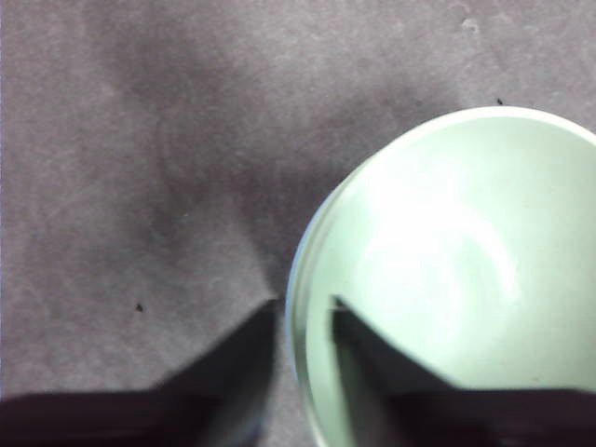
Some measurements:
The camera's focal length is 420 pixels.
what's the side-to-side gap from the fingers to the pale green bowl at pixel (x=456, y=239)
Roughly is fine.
Right: 7 cm
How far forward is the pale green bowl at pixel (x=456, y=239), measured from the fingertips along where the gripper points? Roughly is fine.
8 cm
